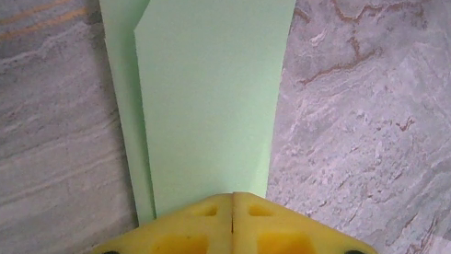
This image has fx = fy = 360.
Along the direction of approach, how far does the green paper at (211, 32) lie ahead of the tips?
The green paper at (211, 32) is 1.2 cm ahead.
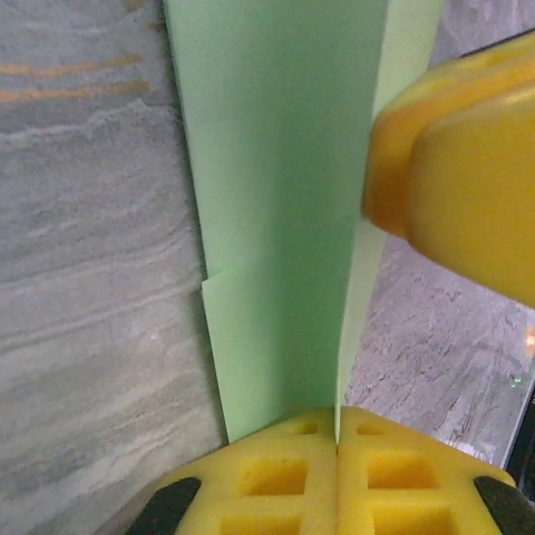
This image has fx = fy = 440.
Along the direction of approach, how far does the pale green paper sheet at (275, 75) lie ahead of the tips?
The pale green paper sheet at (275, 75) is 0.9 cm ahead.
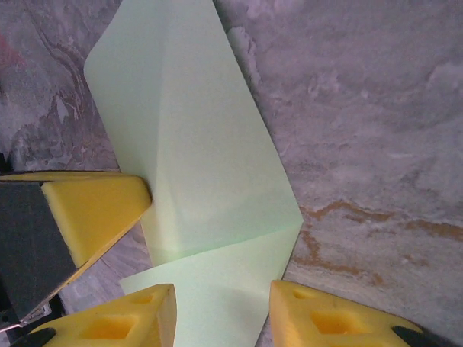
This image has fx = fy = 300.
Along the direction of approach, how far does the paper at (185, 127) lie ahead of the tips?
The paper at (185, 127) is 3.5 cm ahead.
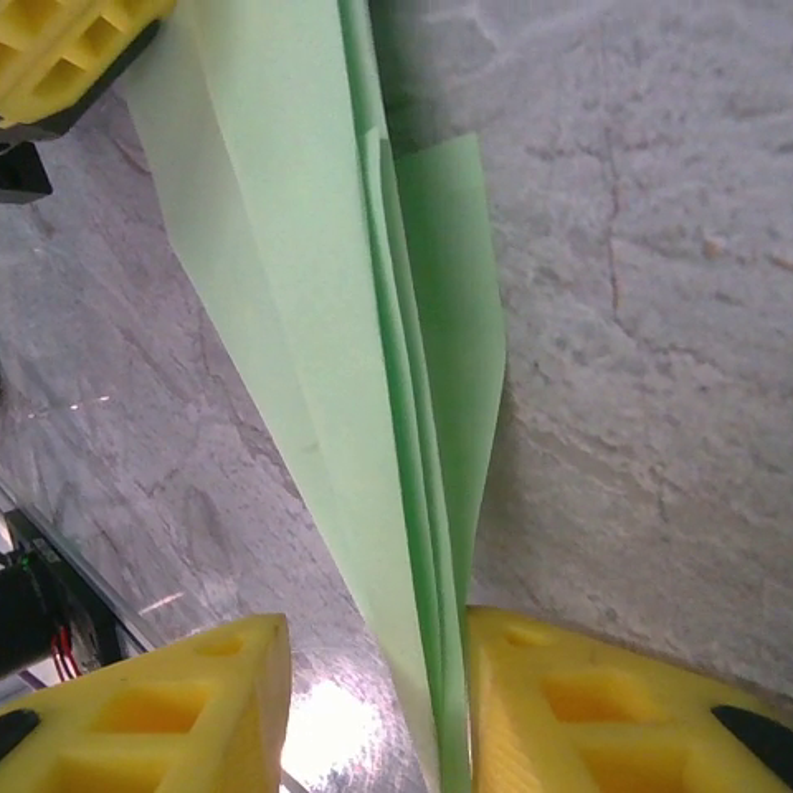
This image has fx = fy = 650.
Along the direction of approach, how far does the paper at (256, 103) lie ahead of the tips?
The paper at (256, 103) is 4.2 cm ahead.
